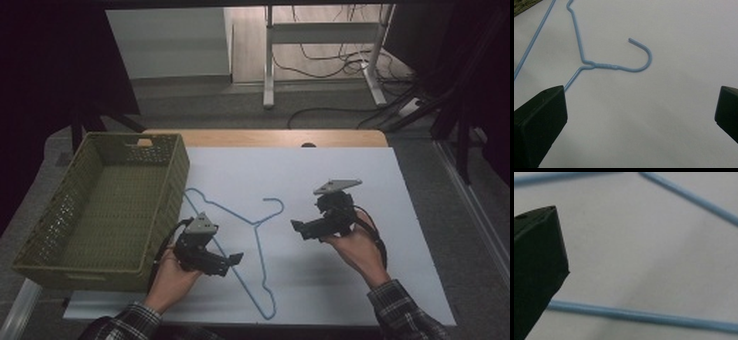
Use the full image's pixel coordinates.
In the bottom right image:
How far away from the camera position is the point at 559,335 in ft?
0.48

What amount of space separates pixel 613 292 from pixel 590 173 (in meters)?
0.09

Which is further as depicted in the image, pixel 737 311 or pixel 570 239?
pixel 570 239

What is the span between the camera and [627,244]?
16.7cm

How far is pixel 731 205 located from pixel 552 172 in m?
0.12

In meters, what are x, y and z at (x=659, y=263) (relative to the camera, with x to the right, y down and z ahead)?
(0.020, 0.004, 0.161)

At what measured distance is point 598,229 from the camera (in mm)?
173

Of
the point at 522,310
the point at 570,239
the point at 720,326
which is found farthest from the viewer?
the point at 570,239

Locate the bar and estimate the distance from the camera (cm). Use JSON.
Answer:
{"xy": [698, 322], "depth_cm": 14.4}

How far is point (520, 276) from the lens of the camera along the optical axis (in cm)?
7.5

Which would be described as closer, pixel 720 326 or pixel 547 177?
pixel 720 326

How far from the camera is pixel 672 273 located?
0.16 meters

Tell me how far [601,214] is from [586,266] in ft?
0.12

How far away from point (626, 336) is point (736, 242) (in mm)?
88

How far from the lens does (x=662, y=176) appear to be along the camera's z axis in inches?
7.48

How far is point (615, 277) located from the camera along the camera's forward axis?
6.25 inches

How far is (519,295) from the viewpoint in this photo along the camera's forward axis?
0.07m

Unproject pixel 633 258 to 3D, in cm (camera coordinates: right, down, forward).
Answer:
(0.5, 0.1, 16.3)
